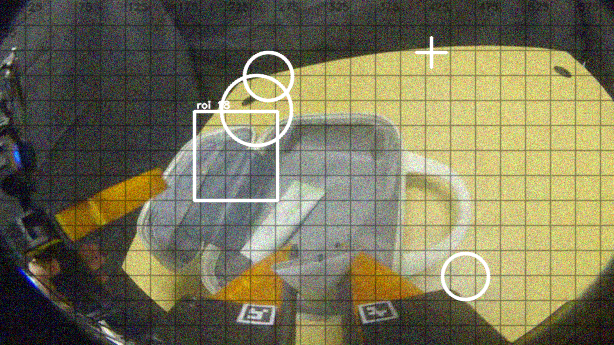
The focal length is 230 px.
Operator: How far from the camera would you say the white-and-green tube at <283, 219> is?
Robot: 28.9 centimetres.
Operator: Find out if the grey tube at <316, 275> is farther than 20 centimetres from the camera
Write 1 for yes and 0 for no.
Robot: 0
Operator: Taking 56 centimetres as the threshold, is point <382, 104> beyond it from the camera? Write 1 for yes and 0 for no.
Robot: 0
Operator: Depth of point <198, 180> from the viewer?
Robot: 36.4 centimetres.
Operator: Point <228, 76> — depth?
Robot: 82.8 centimetres.
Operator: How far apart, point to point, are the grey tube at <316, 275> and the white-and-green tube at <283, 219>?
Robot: 18.2 centimetres.
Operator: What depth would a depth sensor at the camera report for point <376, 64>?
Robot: 46.7 centimetres.
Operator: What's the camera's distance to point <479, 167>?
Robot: 23.4 centimetres.
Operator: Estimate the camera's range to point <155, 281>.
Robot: 32.2 centimetres.
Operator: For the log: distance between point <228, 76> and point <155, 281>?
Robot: 87.8 centimetres.
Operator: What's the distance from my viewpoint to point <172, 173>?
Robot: 40.7 centimetres.
